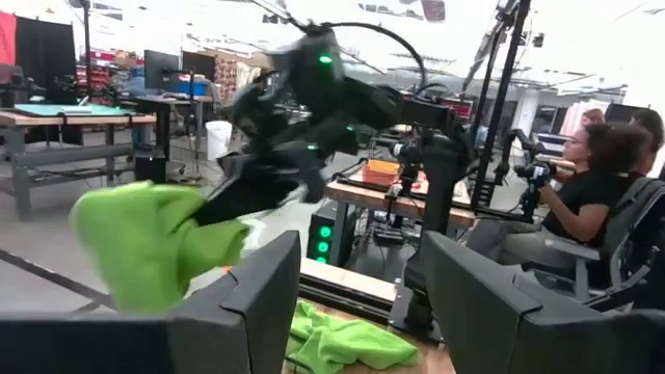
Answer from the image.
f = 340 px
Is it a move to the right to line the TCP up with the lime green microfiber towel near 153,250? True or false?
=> False
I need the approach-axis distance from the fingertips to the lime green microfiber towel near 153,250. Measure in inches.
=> 6.1 in
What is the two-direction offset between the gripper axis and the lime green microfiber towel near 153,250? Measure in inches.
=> 6.6 in to the left, then 3.6 in down
